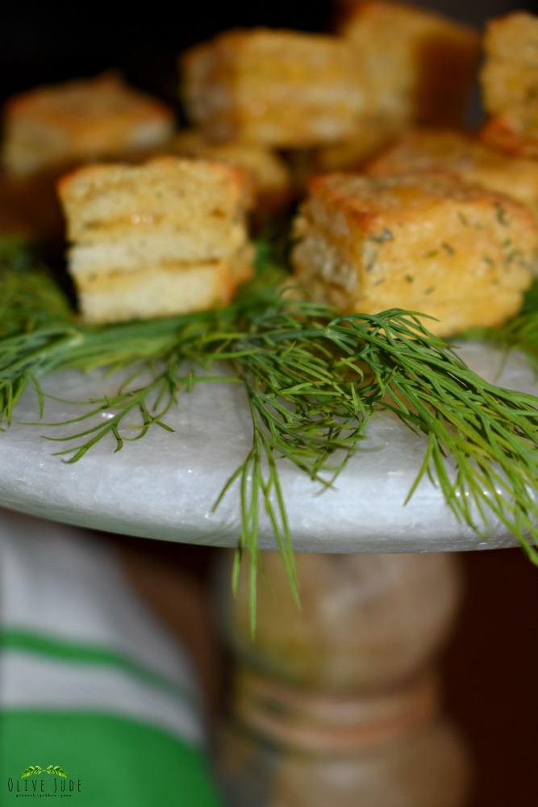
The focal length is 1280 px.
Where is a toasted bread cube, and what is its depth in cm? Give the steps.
Position in the image: (156, 237)
Edges: (71, 247), (245, 226)
Apparent size = sqrt((245 - 71)^2 + (247 - 226)^2) = 175 px
Physical size: about 3.4 cm
Depth = focal length * physical size / apparent size = 1280 * 3.4 / 175 = 24.9 cm
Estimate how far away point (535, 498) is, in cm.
19.1
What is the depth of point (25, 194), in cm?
32.8
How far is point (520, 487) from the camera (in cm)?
18.9
